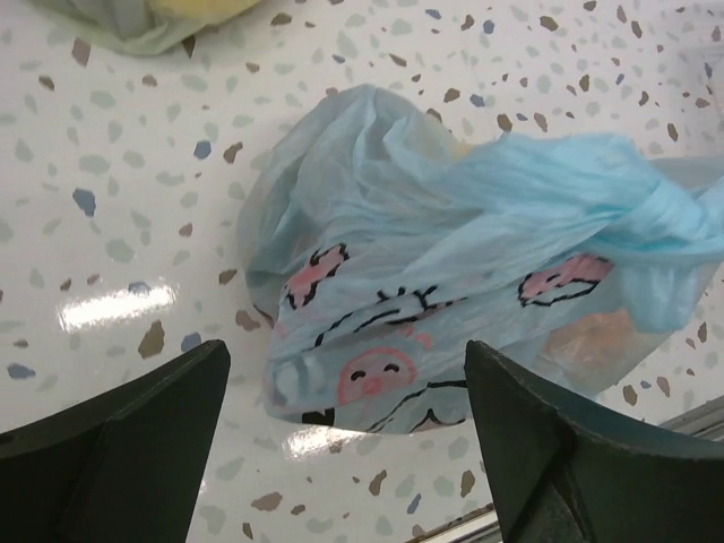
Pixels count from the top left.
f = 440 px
Input: is there a knot here
Output: Yes.
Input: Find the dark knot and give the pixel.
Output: This photo doesn't show any dark knot.
Input: From where this photo was taken, how far away is the spot at 653,178? In centimetres, please. Tell me briefly.
Output: Approximately 15.4cm.
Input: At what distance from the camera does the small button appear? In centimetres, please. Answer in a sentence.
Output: I don't see any small button in this image.
